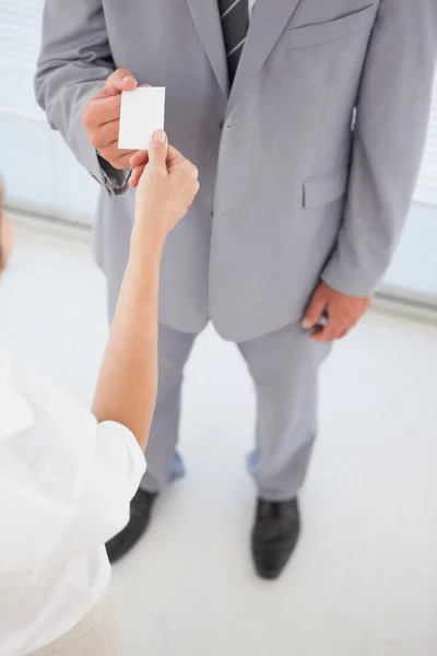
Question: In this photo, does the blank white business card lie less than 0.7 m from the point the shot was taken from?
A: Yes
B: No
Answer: B

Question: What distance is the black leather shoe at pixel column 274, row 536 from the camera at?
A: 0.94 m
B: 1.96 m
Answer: B

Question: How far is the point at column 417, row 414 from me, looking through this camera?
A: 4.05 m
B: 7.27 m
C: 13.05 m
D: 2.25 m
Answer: D

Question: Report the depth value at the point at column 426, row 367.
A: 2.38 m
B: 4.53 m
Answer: A

